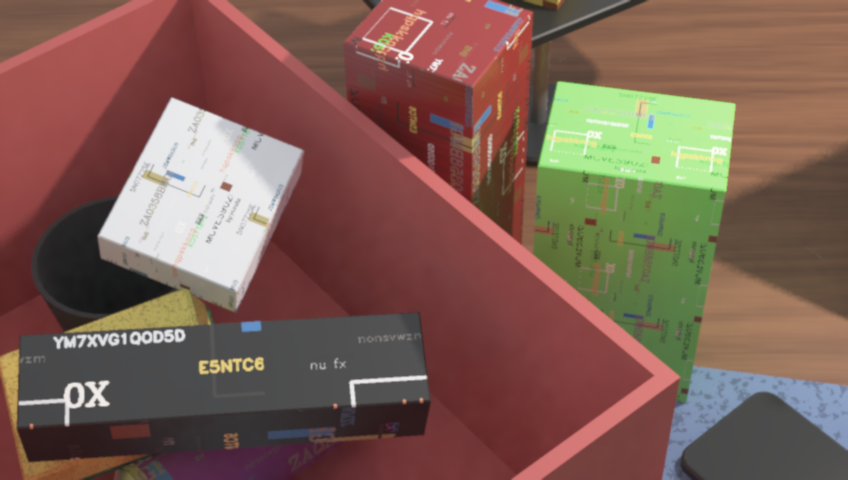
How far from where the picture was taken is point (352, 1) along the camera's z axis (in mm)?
1109

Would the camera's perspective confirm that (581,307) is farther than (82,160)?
No

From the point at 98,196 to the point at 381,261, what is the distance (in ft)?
0.62

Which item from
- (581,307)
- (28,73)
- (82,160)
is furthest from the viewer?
(82,160)

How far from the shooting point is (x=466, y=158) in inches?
29.93

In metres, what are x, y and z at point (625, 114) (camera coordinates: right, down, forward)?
(0.103, -0.064, 0.766)

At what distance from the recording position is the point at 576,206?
2.482 ft

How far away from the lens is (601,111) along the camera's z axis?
76.8cm

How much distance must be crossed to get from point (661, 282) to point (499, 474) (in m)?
0.14

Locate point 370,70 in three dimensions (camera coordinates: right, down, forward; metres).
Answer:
(-0.027, -0.085, 0.752)

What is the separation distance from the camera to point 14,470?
2.700ft

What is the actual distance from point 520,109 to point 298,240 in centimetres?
17.7

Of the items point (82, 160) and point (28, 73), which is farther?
point (82, 160)

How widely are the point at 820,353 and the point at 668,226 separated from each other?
7.06 inches

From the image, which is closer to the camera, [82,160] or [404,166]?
[404,166]

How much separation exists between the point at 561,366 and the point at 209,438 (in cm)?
17.0

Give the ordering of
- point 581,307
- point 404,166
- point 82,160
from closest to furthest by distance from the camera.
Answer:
1. point 581,307
2. point 404,166
3. point 82,160

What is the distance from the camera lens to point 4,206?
2.790ft

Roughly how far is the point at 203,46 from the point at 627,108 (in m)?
0.26

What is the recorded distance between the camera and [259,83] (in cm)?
83.5

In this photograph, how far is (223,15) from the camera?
828mm

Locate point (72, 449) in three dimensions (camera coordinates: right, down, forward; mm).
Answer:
(-165, 98, 704)

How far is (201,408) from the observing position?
0.69m
